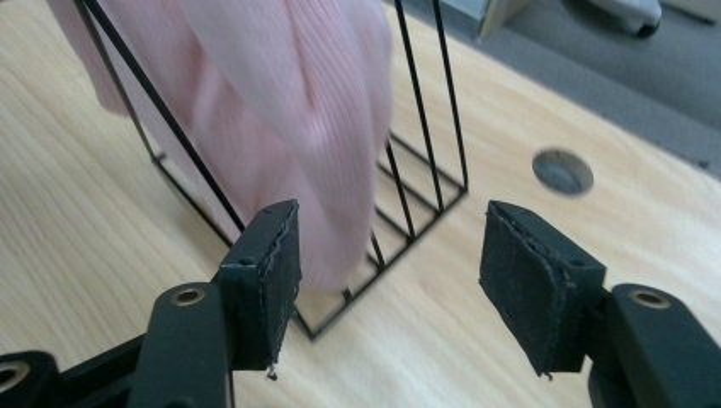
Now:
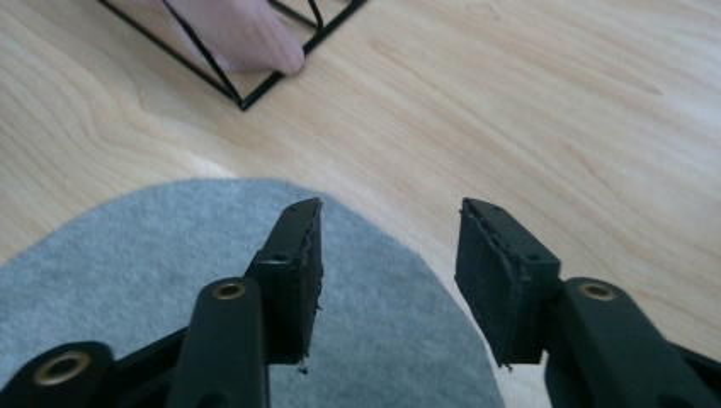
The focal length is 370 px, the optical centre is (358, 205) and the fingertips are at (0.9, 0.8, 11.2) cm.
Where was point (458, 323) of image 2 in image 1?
out of view
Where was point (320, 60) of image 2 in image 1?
[378, 295]
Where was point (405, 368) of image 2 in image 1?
out of view
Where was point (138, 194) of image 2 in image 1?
out of view
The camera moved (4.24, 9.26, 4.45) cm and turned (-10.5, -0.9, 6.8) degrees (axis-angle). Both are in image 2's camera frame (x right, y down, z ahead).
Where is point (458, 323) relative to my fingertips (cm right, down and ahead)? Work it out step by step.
Same point in image 1: out of view, so can't triangulate
Estimated depth: about 14.9 cm
Right of the camera = (x - centre x) * depth / focal length = (458 - 358) * 14.9 / 370 = 4.0 cm
Down from the camera = (y - centre y) * depth / focal length = (323 - 205) * 14.9 / 370 = 4.8 cm
Offset = (right, down, depth) - fingertips = (4.0, 4.8, 14.9) - (0.9, 0.8, 11.2) = (3.1, 4.0, 3.7) cm
Between the fingers? no
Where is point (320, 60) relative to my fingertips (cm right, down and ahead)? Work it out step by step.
Same point in image 1: (378, 295)
Lens distortion: small
With the camera's turn undone = (378, 295) rotated by (10.5, 0.9, -6.8) degrees = (390, 222)
Disparity in y = 222 - 60 = 162 px
Pixels from centre = 222 - 205 = 17 px
Depth = (focal length * move down - pixels from centre * move ahead) / disparity = (370 * 9.26 - 17 * 4.45) / 162 = (3426.2 - 75.65) / 162 = 3350.55 / 162 = 20.7 cm
Right of the camera = (x - centre x) * depth / focal length = (320 - 358) * 20.7 / 370 = -2.1 cm
Down from the camera = (y - centre y) * depth / focal length = (60 - 205) * 20.7 / 370 = -8.1 cm
Offset = (right, down, depth) - fingertips = (-2.1, -8.1, 20.7) - (0.9, 0.8, 11.2) = (-3.0, -8.9, 9.5) cm
Between the fingers? no
